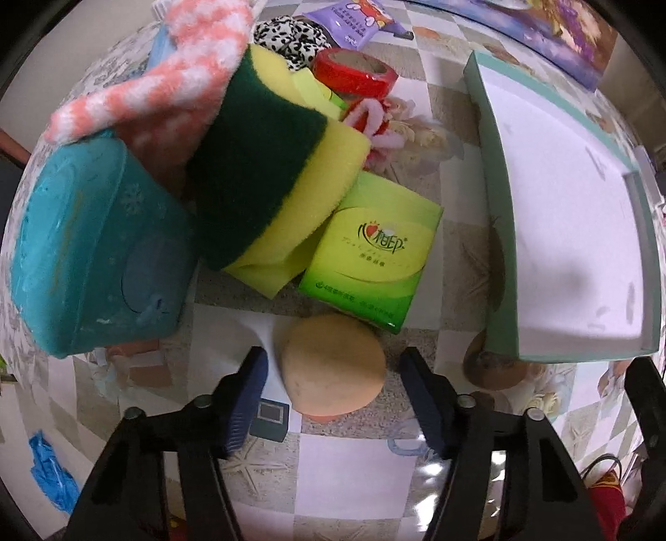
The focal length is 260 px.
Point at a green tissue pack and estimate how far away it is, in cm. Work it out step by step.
Position in the image: (375, 254)
Opposite edges: (326, 228), (422, 271)
Size in the image = √((422 − 326)² + (271 − 228)²) = 105 px
Actual size ≈ 4.5 cm
Depth = focal length × actual size / size in the image = 260 × 4.5 / 105 = 11.1 cm
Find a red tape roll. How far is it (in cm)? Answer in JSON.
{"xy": [354, 73], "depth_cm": 11.2}
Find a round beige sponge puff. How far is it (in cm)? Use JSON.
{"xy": [333, 366], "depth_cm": 10.7}
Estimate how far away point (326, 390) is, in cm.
10.7
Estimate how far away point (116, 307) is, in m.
0.070
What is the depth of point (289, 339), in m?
0.111
